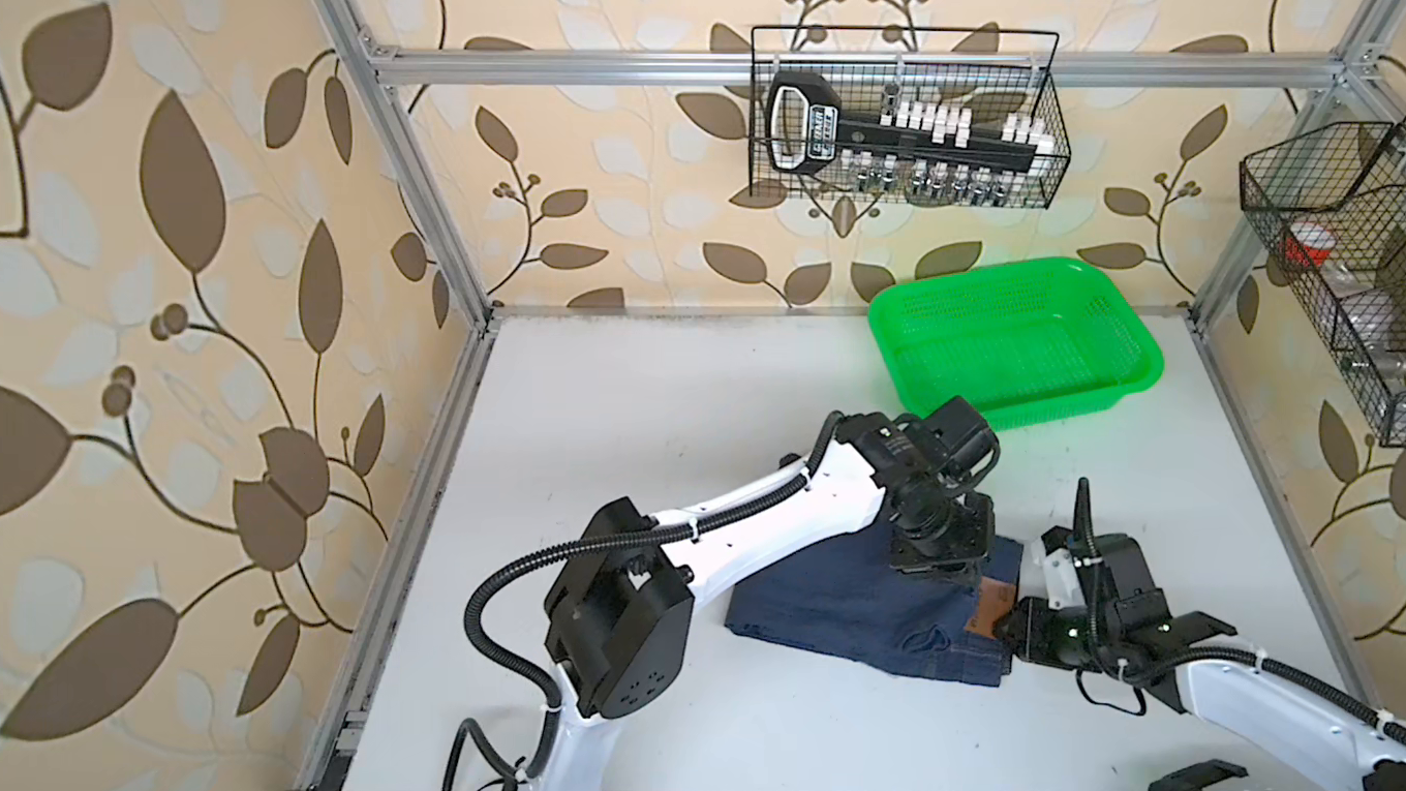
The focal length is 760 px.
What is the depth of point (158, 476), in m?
0.651
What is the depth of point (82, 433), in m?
0.588
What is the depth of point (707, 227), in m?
1.138
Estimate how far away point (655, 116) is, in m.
1.001
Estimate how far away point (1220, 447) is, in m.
1.081
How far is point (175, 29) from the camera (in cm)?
67.3
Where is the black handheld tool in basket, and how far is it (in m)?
(806, 130), 0.867 m
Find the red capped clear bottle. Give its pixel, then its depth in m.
(1310, 244), 0.824 m
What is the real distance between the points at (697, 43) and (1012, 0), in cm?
37.7
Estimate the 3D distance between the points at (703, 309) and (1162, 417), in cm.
71.5
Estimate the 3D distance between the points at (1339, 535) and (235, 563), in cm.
127.0
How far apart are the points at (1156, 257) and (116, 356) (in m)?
1.270
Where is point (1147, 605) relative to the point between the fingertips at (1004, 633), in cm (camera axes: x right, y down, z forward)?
7.8, -8.7, -19.2
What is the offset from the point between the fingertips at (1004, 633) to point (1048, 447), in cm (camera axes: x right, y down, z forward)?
10.9, -20.5, 17.0
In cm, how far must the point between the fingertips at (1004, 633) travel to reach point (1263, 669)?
35.4
